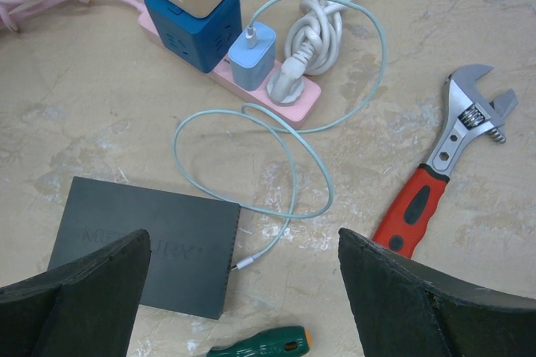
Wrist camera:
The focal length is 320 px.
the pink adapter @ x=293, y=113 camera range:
29.9 centimeters.
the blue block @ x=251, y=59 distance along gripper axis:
17.4 centimeters.
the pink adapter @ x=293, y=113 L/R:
Right.
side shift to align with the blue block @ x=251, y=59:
Right by 0.6 centimeters.
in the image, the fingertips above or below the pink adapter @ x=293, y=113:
Below.
